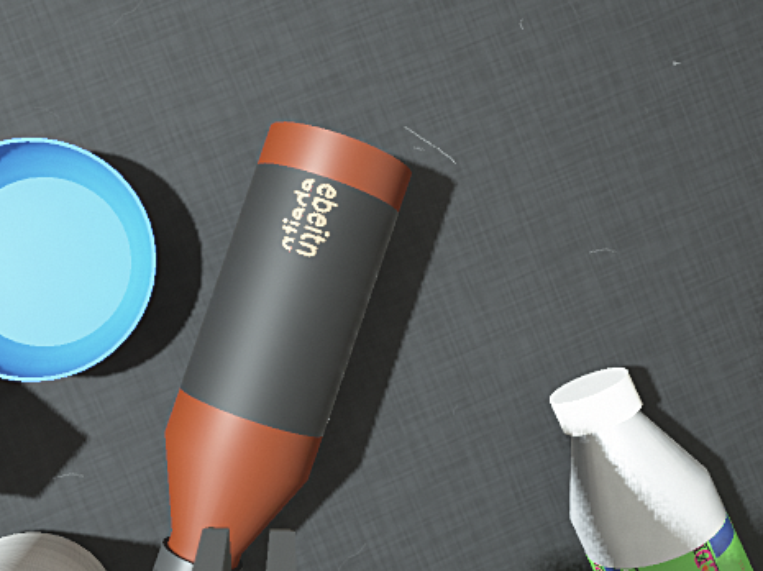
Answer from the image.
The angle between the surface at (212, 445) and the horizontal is 22 degrees.
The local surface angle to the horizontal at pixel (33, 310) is 0 degrees.
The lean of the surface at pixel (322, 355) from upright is 55 degrees.
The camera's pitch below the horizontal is 80 degrees.
